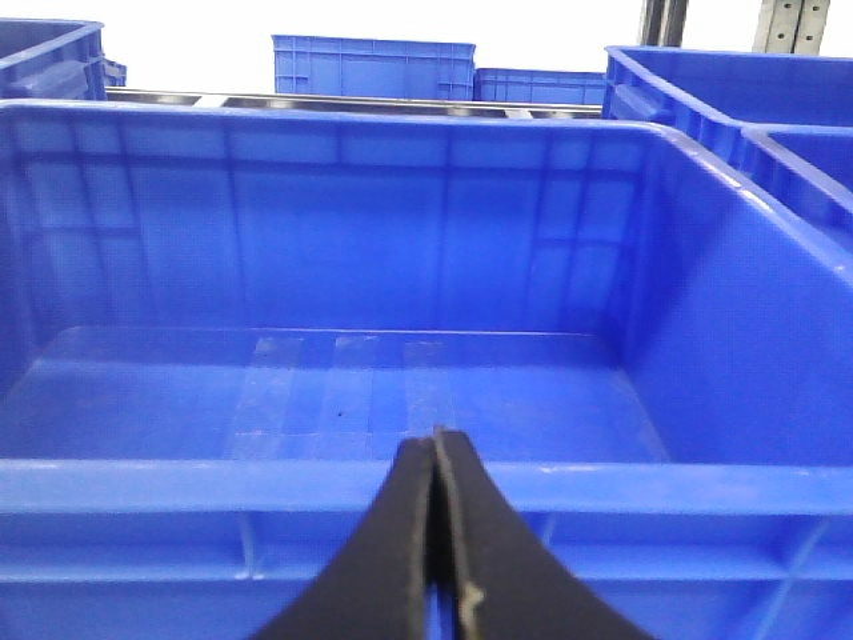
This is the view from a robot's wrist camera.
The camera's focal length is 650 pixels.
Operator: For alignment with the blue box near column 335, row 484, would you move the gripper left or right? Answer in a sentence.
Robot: I'd say left.
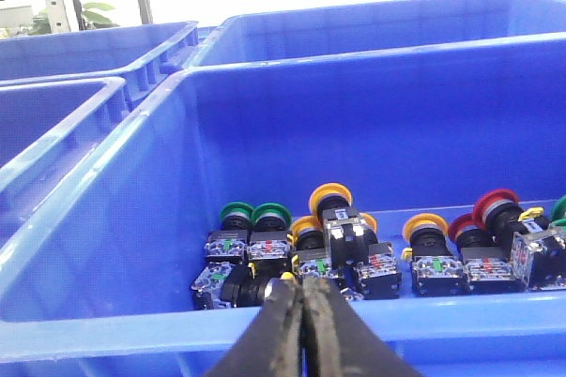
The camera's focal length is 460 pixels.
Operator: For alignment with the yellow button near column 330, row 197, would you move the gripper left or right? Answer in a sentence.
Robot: I'd say right.
